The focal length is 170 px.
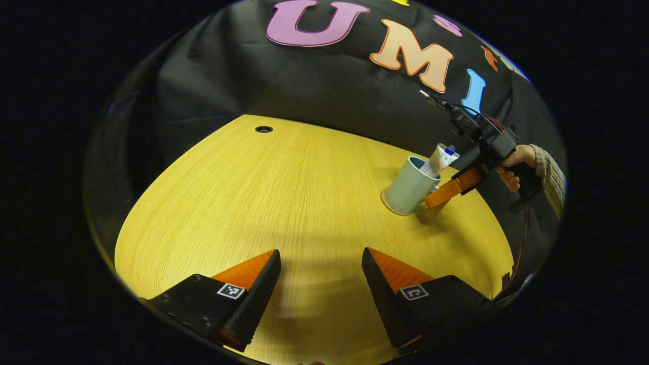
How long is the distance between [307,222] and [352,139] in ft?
1.314

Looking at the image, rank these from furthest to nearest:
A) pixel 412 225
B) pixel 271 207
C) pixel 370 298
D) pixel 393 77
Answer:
pixel 393 77
pixel 412 225
pixel 271 207
pixel 370 298

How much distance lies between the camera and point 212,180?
235 mm

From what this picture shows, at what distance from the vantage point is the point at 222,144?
32.0 centimetres

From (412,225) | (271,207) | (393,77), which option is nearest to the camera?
(271,207)

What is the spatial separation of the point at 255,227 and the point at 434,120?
717mm

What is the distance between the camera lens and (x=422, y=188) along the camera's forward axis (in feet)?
0.810

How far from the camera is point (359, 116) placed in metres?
0.514

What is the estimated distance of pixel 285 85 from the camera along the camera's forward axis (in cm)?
41.7

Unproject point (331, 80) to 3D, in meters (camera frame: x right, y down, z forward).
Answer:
(0.022, -0.382, 0.414)

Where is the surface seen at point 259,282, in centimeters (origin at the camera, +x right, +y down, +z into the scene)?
(-4.5, 7.5, 8.7)

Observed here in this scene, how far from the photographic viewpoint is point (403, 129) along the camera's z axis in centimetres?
54.3

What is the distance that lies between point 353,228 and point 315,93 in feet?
1.546

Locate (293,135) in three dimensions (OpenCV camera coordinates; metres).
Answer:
(-0.087, -0.163, 0.434)

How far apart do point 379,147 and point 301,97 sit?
0.331 metres

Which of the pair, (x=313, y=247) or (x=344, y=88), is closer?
(x=313, y=247)

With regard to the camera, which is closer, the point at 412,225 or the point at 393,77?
the point at 412,225

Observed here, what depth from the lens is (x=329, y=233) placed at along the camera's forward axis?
22.4 cm

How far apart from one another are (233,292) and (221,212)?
167 mm

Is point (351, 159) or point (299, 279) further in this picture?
point (351, 159)

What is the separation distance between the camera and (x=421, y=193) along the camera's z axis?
253mm

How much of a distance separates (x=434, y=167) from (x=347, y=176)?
0.182 m

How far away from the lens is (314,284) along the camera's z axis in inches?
6.23
